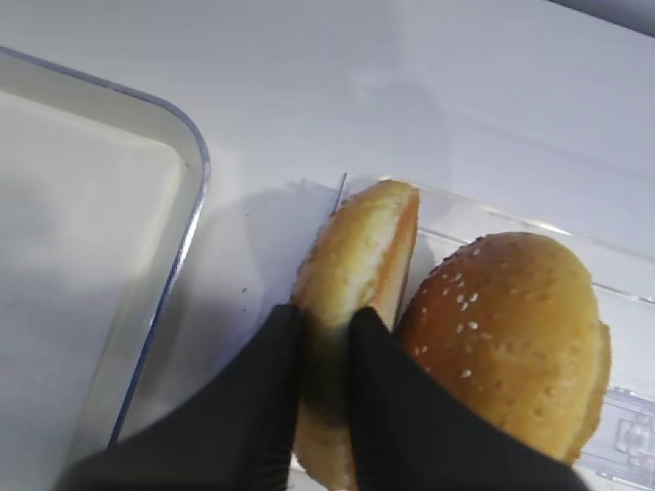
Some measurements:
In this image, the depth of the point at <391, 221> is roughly 131 mm.
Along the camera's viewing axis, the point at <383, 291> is 128 mm out.
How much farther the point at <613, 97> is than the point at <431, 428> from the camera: 174 mm.
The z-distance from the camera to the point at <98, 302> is 202 mm.
